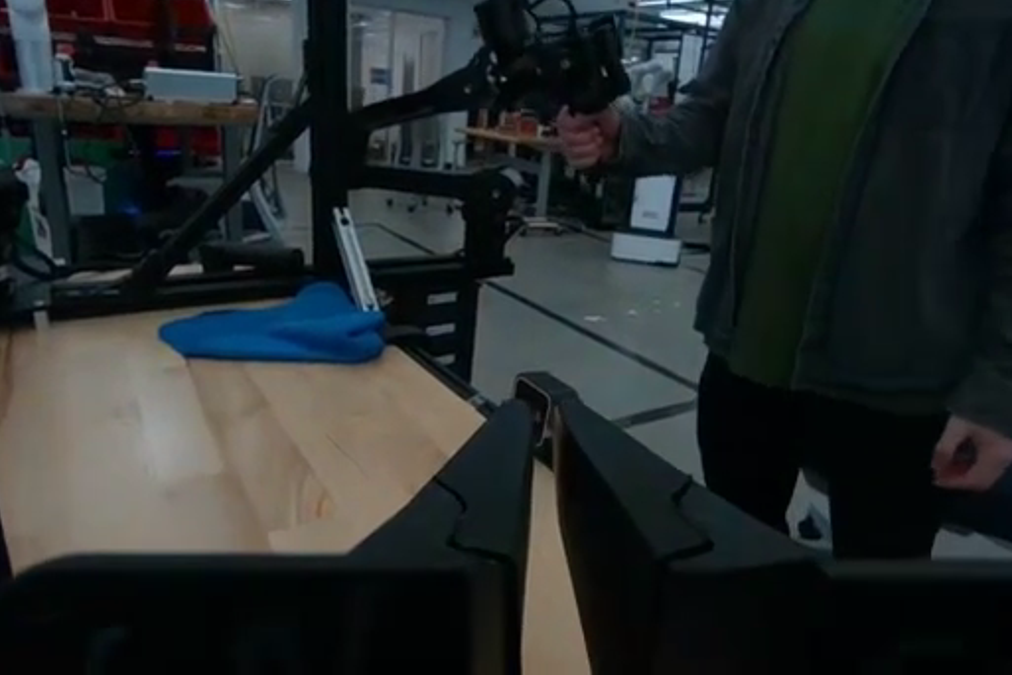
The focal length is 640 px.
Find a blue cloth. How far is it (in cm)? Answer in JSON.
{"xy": [277, 330], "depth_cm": 64.0}
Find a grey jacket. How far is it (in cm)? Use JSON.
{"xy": [924, 202], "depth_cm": 56.0}
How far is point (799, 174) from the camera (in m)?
0.629
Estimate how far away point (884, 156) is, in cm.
57.4
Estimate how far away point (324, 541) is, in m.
0.366
